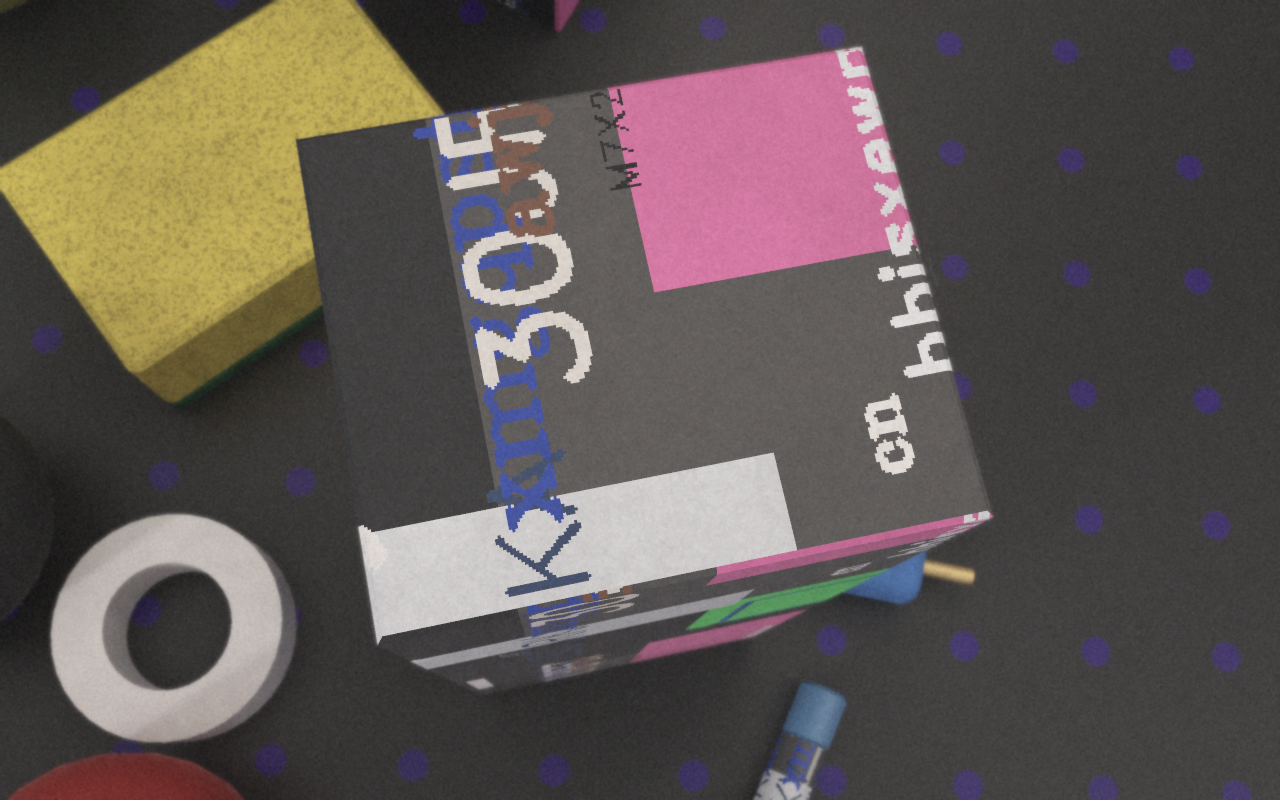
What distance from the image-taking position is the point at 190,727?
320 mm

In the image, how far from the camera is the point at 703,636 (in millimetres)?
291

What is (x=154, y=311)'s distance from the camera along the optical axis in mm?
324

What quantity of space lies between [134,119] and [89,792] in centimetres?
16.8

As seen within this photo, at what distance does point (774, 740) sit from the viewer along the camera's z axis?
347 mm

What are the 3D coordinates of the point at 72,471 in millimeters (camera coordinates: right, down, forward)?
(-155, 20, 353)

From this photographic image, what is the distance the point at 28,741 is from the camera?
33.5 cm

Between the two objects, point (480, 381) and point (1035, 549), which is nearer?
point (480, 381)

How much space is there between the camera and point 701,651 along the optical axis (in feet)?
1.152

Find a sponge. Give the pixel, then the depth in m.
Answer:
(209, 190), 0.333 m

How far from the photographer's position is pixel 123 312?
0.324 meters

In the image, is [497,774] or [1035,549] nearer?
[497,774]

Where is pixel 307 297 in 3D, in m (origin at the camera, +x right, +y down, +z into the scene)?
(-0.090, -0.028, 0.350)

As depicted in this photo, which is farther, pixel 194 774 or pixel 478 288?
pixel 194 774

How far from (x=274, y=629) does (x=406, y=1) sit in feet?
0.634

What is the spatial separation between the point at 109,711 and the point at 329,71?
0.568ft

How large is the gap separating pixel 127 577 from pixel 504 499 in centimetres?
21.2

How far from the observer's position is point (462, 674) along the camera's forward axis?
0.779 feet
